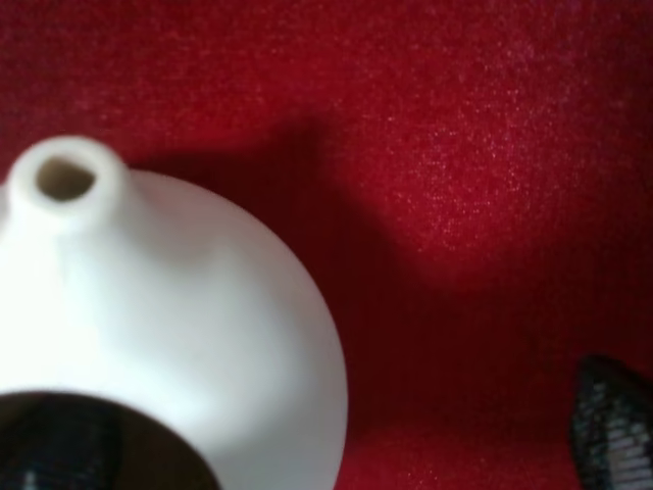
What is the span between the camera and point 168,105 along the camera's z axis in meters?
0.130

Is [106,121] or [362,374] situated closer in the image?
[106,121]

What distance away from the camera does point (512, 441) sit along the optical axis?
17.3 centimetres

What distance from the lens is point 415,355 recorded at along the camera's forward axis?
15.9 centimetres

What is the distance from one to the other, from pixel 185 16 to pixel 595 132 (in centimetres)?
9.5

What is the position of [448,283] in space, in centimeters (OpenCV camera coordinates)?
(3.1, 0.9, 15.3)

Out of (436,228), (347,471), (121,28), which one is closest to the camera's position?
(121,28)

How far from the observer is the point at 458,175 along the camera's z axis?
0.143m

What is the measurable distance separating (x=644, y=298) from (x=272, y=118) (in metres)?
0.106

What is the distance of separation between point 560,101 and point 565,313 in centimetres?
5.5

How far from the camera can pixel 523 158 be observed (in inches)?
5.66

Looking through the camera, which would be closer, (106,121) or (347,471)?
(106,121)

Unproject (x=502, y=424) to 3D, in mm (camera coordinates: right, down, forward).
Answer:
(49, 48, 170)

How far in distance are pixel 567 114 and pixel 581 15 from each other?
21 mm

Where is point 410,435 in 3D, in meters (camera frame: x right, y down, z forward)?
(0.024, 0.051, 0.168)

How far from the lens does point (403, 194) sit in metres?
0.143

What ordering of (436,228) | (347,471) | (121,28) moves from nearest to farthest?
(121,28), (436,228), (347,471)

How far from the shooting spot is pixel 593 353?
165 millimetres

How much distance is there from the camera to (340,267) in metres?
0.148

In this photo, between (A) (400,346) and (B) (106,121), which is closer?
(B) (106,121)

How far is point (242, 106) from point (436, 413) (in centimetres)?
9.5

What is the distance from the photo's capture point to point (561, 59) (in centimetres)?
13.7
